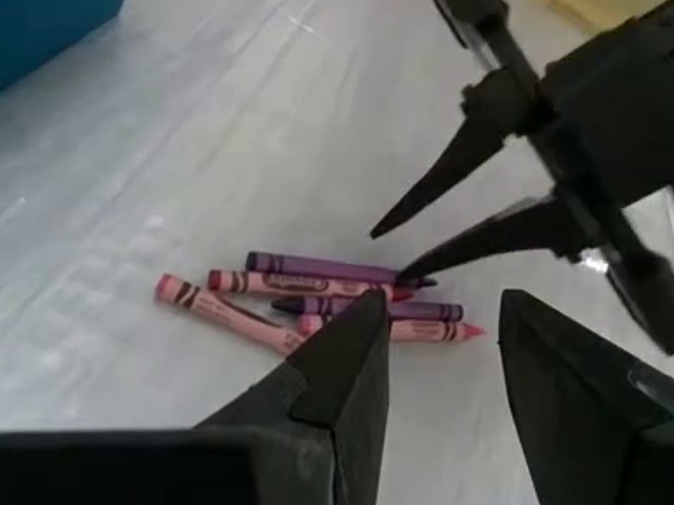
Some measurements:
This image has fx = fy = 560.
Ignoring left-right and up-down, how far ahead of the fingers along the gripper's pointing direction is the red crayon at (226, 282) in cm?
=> 10.1
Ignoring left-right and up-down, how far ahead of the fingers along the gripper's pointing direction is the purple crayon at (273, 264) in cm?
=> 11.5
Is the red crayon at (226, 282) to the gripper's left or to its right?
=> left
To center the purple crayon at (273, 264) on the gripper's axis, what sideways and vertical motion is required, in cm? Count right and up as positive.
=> (-5.9, -4.0)
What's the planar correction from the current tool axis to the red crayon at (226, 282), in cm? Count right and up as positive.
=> (-7.5, -4.1)
